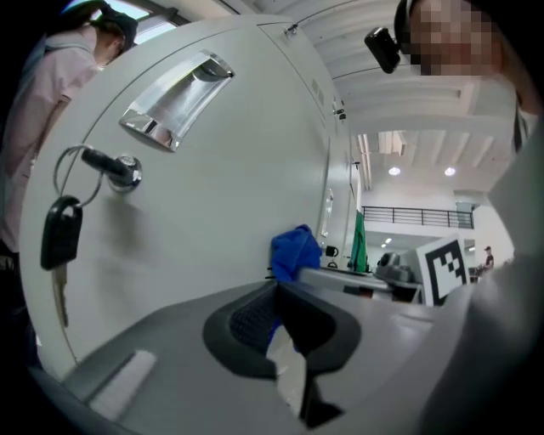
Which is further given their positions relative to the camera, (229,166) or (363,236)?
(363,236)

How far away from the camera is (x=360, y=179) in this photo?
5277 millimetres

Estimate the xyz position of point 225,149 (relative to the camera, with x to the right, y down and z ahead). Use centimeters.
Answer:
(-3.9, -5.5, 9.3)

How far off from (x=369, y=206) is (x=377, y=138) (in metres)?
3.276

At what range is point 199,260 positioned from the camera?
3.27 inches

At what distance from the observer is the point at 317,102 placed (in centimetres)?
23.5

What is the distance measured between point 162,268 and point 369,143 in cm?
551.1

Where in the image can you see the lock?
(127, 160)

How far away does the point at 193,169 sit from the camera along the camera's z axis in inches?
3.01

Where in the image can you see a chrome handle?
(174, 105)

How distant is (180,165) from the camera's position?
0.070 metres

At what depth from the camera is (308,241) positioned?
156 mm

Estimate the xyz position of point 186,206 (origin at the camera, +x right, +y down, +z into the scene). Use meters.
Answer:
(-0.058, -0.008, 0.076)

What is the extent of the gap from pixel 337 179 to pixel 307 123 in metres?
0.201

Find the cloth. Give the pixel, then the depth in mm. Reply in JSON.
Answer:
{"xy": [294, 251], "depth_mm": 139}

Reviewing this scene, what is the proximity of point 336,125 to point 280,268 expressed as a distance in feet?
1.529

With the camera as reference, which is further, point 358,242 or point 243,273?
point 358,242

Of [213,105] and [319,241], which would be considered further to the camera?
[319,241]

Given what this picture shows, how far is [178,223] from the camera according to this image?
0.072 metres

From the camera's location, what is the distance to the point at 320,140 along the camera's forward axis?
23.6cm

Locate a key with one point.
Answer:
(60, 241)
